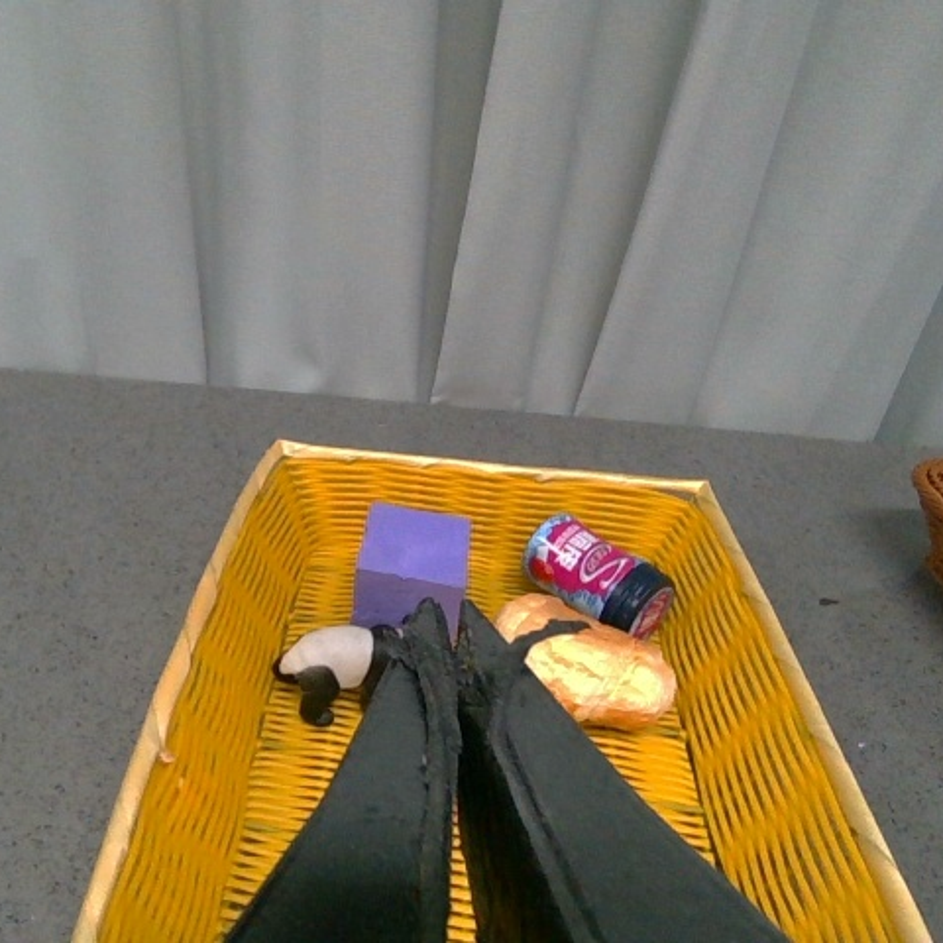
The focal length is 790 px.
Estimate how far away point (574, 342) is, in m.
0.659
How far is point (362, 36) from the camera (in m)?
0.527
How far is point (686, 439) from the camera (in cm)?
67.4
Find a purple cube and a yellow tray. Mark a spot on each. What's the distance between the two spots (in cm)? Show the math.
Purple cube: at (413, 562), depth ~ 41.3 cm
Yellow tray: at (209, 651), depth ~ 37.6 cm
Gap across the image ~ 10.7 cm
Depth gap = 41.3 - 37.6 = 3.7 cm
Total distance = sqrt(gap across the image**2 + depth gap**2) = sqrt(10.7**2 + 3.7**2) = 11.3 cm
